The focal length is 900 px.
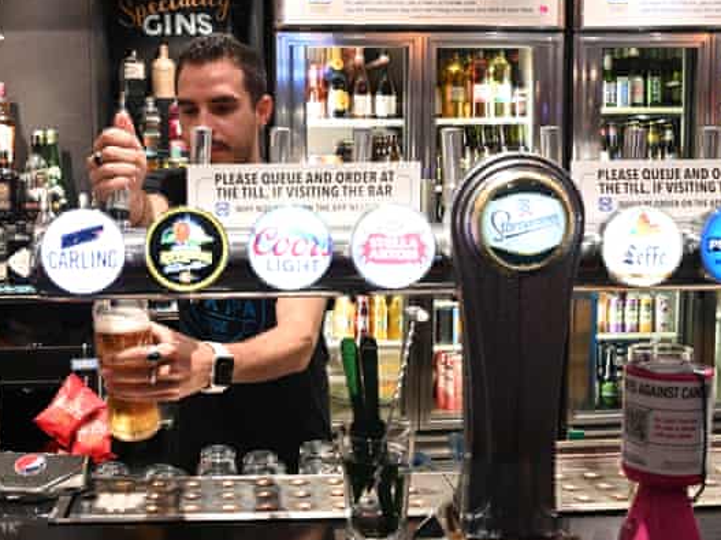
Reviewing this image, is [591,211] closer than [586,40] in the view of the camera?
Yes

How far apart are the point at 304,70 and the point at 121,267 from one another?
2855 millimetres

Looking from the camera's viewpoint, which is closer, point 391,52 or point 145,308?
point 145,308

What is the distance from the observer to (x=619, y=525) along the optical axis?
1241mm

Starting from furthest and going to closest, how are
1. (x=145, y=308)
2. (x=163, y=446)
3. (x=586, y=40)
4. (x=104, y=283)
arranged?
(x=586, y=40)
(x=163, y=446)
(x=145, y=308)
(x=104, y=283)

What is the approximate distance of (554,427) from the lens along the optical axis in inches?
43.6

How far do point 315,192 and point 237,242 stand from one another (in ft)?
0.40

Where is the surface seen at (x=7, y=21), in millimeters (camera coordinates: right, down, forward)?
(-1510, -1066, 3742)

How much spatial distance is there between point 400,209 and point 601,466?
0.64 m

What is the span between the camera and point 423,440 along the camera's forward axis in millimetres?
3893

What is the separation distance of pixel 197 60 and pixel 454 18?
2.21 metres

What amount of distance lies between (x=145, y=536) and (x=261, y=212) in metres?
0.46

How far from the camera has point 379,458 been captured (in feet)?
3.62

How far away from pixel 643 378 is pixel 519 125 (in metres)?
3.13

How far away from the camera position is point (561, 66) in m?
3.94

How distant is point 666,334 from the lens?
4398 millimetres

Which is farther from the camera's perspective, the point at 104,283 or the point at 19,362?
the point at 19,362

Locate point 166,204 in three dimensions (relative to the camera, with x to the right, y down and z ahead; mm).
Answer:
(-276, -93, 1263)

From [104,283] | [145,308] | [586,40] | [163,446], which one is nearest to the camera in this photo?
[104,283]

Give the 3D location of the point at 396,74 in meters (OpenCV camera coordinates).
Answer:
(0.16, -0.88, 4.06)

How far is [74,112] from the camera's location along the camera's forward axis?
3.81 m

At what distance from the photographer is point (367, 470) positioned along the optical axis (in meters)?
1.11

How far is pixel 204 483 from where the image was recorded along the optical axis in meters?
1.35
